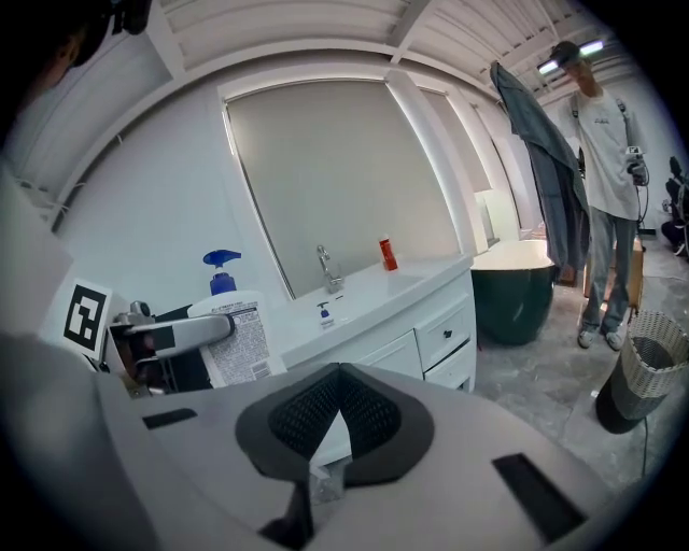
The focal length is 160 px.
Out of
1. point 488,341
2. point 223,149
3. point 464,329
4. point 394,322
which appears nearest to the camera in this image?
point 394,322

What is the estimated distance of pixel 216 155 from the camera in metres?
0.674

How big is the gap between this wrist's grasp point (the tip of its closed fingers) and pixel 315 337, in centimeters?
33.5

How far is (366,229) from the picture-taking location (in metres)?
1.106

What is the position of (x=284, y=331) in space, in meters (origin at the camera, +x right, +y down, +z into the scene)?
(-0.227, 0.204, 0.582)

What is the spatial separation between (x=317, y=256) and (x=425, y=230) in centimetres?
91.8

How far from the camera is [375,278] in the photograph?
2.861 feet

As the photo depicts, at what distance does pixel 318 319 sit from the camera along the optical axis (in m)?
0.624

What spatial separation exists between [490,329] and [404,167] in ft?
4.638

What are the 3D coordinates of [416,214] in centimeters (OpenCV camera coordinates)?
(58.3, -51.9, 121.1)

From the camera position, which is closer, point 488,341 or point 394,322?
point 394,322

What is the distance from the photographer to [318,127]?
3.117 feet

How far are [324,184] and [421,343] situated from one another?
1073mm

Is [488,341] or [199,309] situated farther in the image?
[488,341]

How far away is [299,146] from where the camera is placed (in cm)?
93.4

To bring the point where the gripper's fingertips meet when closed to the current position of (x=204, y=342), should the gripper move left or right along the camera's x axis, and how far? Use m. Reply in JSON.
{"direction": "left", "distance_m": 0.126}

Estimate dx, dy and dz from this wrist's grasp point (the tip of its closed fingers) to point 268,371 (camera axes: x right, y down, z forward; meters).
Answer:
(-0.079, 0.054, 0.054)

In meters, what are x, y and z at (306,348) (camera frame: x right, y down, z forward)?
(-0.101, 0.186, 0.408)

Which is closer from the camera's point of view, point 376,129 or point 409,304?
point 409,304

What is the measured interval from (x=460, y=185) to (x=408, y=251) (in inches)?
31.05

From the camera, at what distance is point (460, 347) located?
23.87 inches

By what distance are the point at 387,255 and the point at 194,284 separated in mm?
1104

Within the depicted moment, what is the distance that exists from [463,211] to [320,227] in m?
1.261

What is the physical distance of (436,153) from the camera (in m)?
1.133

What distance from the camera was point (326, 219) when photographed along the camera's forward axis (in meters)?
1.029

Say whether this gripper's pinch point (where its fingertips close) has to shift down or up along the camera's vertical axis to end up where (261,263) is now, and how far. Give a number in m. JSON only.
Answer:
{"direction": "up", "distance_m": 0.134}

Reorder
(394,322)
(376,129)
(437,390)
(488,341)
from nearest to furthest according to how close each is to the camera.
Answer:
(437,390), (394,322), (488,341), (376,129)
